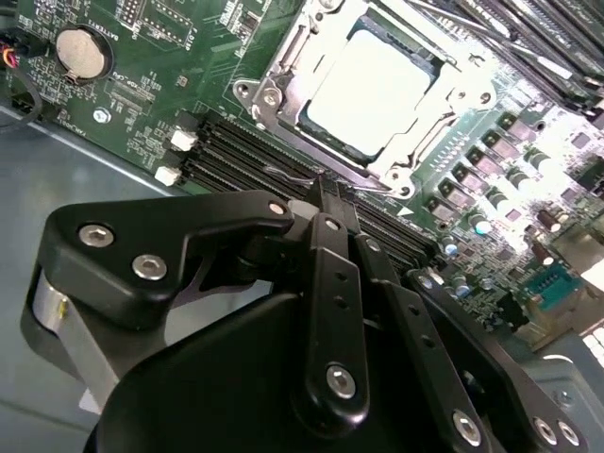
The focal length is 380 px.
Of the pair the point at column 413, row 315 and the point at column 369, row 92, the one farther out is the point at column 369, row 92.
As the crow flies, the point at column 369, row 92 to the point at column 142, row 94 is 10 cm.
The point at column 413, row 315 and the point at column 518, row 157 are 13 cm apart.
